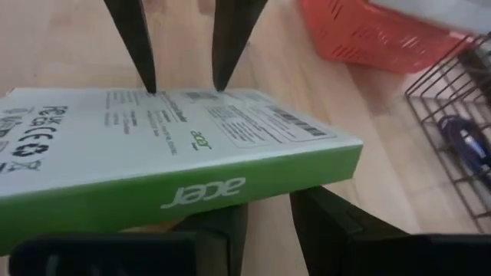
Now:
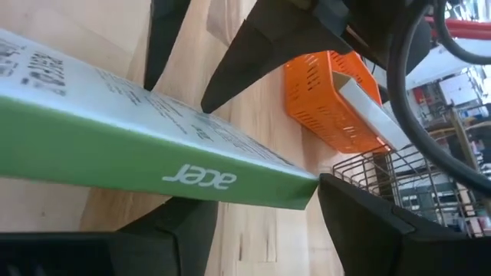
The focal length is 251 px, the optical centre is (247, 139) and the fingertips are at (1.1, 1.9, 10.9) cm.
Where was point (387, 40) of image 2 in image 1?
out of view
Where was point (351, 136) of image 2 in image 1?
[414, 47]
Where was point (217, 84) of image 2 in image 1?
[218, 55]
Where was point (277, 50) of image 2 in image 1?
out of view
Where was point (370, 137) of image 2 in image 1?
[441, 37]
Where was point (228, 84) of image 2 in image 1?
[225, 47]
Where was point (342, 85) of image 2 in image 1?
out of view
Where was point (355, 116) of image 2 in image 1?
[404, 20]
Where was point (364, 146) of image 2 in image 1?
[436, 52]
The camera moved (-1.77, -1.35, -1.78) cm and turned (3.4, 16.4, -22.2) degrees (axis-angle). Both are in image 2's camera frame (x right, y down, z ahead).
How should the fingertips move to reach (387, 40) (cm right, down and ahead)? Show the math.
Match in image 1: out of view, so can't triangulate
Estimated depth ≈ 11.1 cm
Right of the camera = (x − centre x) × depth / focal length = (387 − 247) × 11.1 / 251 = 6.2 cm
Down from the camera = (y − centre y) × depth / focal length = (40 − 139) × 11.1 / 251 = -4.4 cm
From the fingertips = (right, down, depth) − fingertips = (6.2, -4.4, 11.1) − (1.1, 1.9, 10.9) = (5.1, -6.3, 0.2) cm
Between the fingers? no
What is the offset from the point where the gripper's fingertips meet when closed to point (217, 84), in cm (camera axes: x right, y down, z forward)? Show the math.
Match in image 1: (218, 55)
Lens distortion: small
Without the rotation = (218, 55) rotated by (-3.4, -16.4, 22.2) degrees = (178, 48)
Disparity in x = 178 − 217 = -39 px
Pixels from centre = 178 − 247 = -69 px
Depth = (focal length × move right − pixels from centre × move ahead) / disparity = (251 × (-1.77) − (-69) × (-1.78)) / (-39) = (-444.27 − 122.82) / (-39) = -567.09 / (-39) = 14.5 cm
Right of the camera = (x − centre x) × depth / focal length = (217 − 247) × 14.5 / 251 = -1.7 cm
Down from the camera = (y − centre y) × depth / focal length = (84 − 139) × 14.5 / 251 = -3.2 cm
From the fingertips = (right, down, depth) − fingertips = (-1.7, -3.2, 14.5) − (1.1, 1.9, 10.9) = (-2.8, -5.1, 3.6) cm
Between the fingers? no
